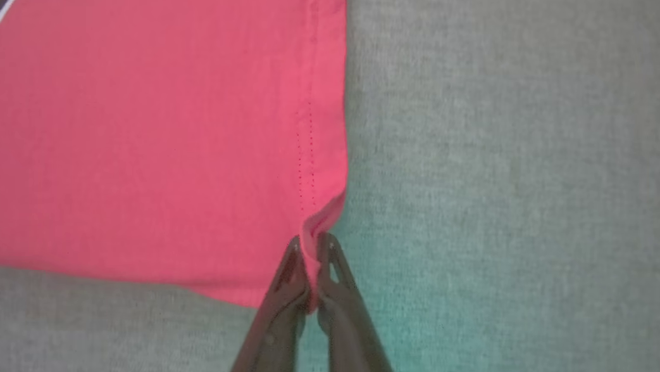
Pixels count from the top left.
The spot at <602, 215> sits 13 centimetres from the camera.
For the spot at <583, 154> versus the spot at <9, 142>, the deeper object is the spot at <583, 154>.
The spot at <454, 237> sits 13 centimetres from the camera.
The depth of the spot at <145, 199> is 11 centimetres.
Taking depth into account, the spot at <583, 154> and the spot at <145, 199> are 18 centimetres apart.
